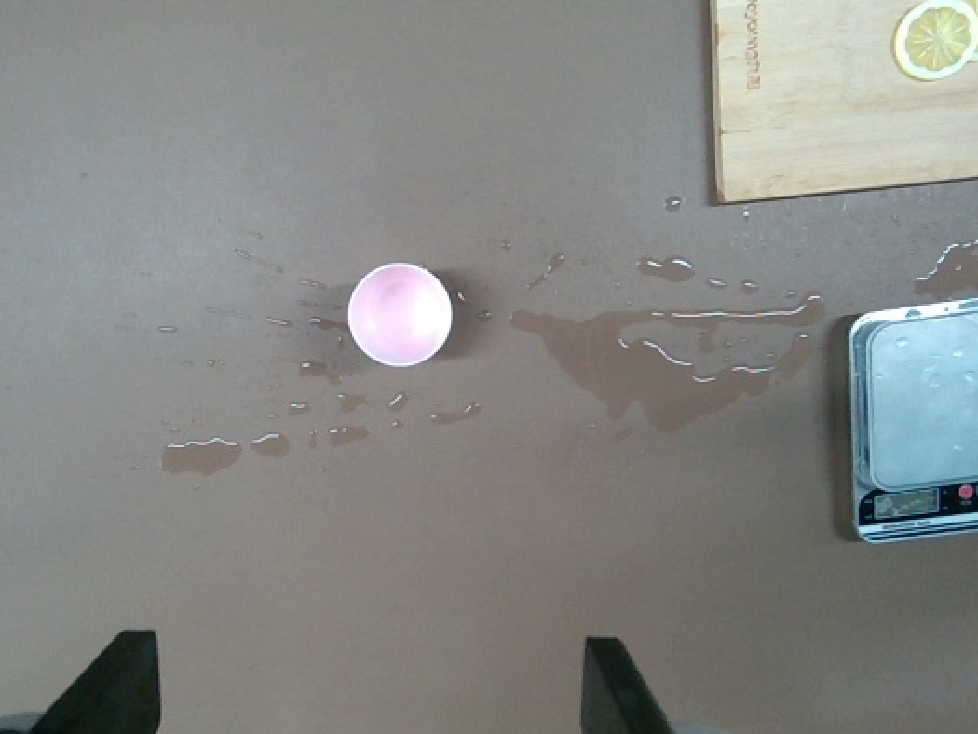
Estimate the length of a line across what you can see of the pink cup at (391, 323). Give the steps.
Physical size ~ 7.9 cm
Edges: (364, 351), (436, 278)
Size in pixels = sqrt((436 - 364)**2 + (351 - 278)**2) = 103 px
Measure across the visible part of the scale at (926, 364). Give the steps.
Physical size ~ 20.1 cm
Edges: (928, 306), (933, 535)
Size in pixels = sqrt((933 - 928)**2 + (535 - 306)**2) = 229 px
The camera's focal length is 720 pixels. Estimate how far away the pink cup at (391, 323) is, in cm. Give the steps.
Distance from the camera = focal length * physical size / size in pixels = 720 * 7.9 / 103 = 55.2 cm
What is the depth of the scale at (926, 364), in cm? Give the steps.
Distance from the camera = focal length * physical size / size in pixels = 720 * 20.1 / 229 = 63.2 cm
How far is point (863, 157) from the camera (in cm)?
57.9
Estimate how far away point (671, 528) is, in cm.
65.2
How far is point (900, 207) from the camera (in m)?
0.59
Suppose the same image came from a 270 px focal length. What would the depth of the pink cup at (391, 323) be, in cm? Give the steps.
Distance from the camera = focal length * physical size / size in pixels = 270 * 7.9 / 103 = 20.7 cm
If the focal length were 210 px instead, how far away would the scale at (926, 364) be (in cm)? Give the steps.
Distance from the camera = focal length * physical size / size in pixels = 210 * 20.1 / 229 = 18.4 cm
